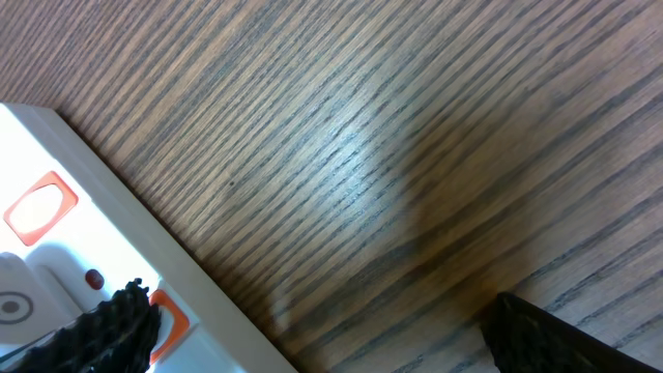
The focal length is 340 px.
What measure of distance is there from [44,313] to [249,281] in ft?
0.18

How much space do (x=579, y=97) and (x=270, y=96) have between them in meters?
0.09

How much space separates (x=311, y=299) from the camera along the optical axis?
112 mm

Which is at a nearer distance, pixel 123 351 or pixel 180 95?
pixel 123 351

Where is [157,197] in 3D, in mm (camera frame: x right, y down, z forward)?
(-63, 5, 124)

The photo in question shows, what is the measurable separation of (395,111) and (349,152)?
1.8 cm

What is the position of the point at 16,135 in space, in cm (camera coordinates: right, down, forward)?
(-10.5, -1.7, 11.2)

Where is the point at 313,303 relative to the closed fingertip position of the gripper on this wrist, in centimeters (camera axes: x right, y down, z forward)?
(-0.5, 0.5, 1.7)

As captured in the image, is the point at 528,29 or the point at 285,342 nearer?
the point at 528,29

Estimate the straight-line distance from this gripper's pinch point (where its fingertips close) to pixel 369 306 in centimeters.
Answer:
1.9

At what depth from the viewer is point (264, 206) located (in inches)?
4.46

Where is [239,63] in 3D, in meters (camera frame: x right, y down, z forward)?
(-0.029, -0.040, 0.111)

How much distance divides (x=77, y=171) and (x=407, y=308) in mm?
119

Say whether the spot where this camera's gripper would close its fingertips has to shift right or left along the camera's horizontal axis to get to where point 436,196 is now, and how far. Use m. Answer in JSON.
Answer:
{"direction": "right", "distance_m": 0.032}

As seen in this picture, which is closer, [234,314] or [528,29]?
[528,29]

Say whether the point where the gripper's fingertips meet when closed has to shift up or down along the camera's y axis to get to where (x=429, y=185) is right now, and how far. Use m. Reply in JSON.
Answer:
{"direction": "up", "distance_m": 0.035}

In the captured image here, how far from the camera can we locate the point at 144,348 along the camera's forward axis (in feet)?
0.29

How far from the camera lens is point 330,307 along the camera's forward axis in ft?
0.36

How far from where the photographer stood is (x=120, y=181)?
0.411 feet

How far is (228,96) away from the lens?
113 mm

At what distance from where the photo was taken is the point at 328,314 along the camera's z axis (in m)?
0.11

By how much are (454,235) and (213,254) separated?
81 mm

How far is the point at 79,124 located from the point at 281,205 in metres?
0.09

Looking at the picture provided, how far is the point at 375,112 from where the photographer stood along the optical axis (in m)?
0.10

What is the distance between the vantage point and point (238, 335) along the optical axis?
109 mm
